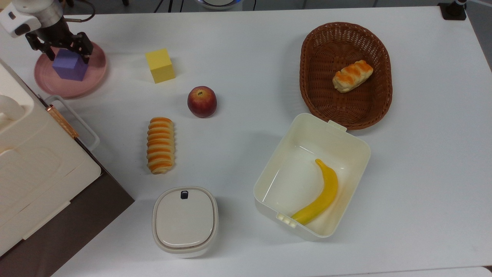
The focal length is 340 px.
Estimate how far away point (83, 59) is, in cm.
92.0
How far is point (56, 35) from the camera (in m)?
0.81
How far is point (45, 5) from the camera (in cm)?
73.0
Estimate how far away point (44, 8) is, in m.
0.73
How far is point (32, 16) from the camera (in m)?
0.73
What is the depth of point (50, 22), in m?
0.77
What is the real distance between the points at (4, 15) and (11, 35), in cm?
4.6
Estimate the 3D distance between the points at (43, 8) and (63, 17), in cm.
8.2
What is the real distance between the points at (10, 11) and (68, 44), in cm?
14.5
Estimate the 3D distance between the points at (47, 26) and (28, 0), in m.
0.09
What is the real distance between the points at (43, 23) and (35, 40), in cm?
14.2
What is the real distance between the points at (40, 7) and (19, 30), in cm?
7.3
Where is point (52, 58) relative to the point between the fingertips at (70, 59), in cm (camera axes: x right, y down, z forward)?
-4.2, 0.1, -1.3
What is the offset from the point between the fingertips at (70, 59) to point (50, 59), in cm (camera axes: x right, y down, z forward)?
-4.4, 0.3, -1.5
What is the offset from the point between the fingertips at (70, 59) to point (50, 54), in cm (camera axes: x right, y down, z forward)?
-4.0, -0.8, -2.4
